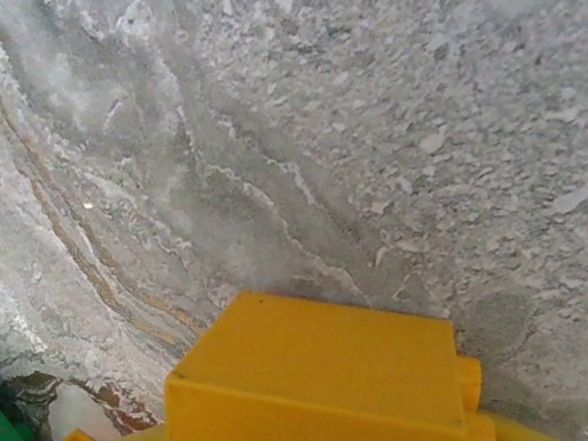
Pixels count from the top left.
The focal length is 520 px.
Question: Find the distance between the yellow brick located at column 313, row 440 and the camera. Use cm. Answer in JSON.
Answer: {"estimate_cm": 6}

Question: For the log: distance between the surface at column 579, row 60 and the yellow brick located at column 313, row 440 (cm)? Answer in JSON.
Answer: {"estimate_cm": 6}

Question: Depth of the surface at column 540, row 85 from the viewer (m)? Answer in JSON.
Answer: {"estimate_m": 0.08}

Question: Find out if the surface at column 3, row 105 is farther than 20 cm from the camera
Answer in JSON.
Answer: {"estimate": false}

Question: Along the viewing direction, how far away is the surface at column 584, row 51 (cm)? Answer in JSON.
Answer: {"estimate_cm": 7}

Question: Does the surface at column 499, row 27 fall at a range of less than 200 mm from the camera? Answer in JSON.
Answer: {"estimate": true}

